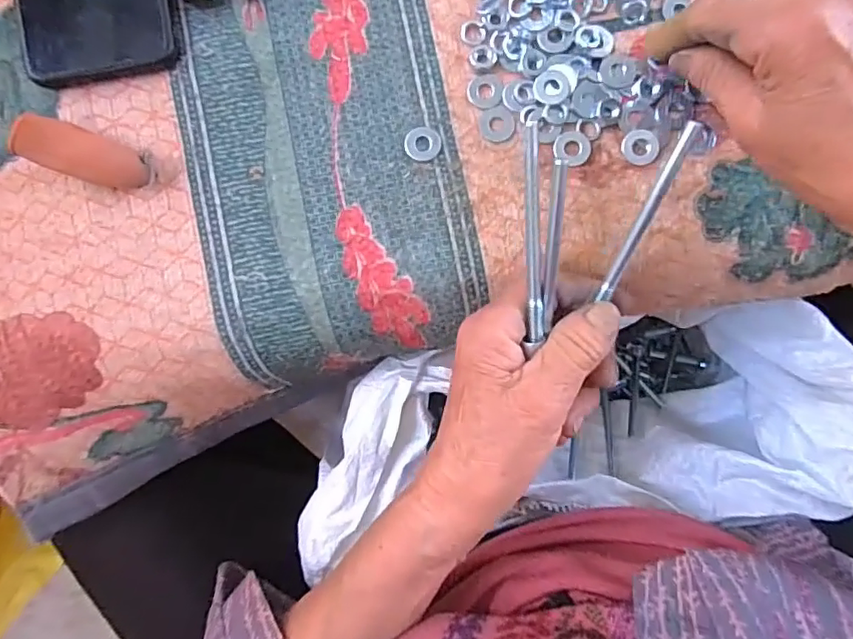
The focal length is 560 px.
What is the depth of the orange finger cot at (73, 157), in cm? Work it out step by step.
Edge pixels: (10, 130), (153, 178)
Actual span ≈ 7.6 cm
Span in pixels = √((153 - 10)² + (178 - 130)²) = 151 px
Distance = focal length × actual span / span in pixels = 560 × 7.6 / 151 = 28.2 cm
